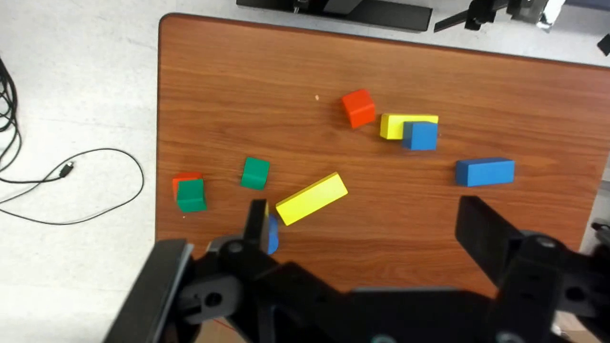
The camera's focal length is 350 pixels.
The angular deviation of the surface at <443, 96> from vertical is 90°.
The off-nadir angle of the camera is 16°.
